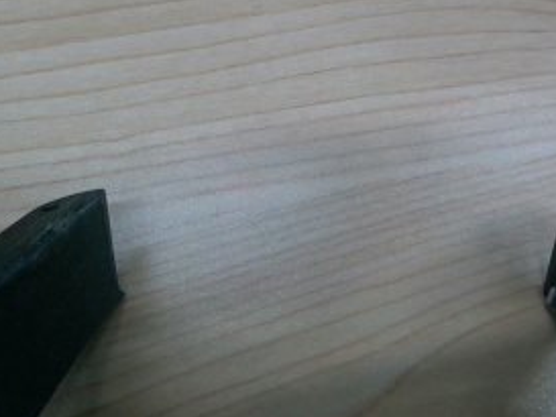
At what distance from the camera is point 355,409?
88 mm

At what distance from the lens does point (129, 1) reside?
132 mm

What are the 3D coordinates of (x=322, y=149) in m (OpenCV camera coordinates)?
(0.011, -0.015, 0.111)

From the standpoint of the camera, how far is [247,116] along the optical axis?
115 mm

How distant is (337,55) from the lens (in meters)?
0.12

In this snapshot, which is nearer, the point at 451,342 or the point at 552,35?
the point at 451,342

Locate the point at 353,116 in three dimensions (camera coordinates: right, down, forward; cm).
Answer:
(2.0, -2.4, 11.4)

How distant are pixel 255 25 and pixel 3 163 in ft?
0.25

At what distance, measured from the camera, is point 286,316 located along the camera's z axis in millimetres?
95

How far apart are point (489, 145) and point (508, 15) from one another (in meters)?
0.05

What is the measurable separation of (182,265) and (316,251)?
30mm

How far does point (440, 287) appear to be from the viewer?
0.10 meters

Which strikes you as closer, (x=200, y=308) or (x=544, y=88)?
(x=200, y=308)

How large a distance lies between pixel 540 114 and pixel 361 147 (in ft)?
0.16

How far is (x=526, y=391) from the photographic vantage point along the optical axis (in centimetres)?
8.8

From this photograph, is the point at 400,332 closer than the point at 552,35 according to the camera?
Yes

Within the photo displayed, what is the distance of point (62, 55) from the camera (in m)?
0.12

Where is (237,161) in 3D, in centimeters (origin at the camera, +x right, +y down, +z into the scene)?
(-1.0, -1.2, 11.0)

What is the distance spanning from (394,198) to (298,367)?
44 mm

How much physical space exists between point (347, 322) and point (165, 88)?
0.08 metres

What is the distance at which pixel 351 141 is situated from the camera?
0.366 ft
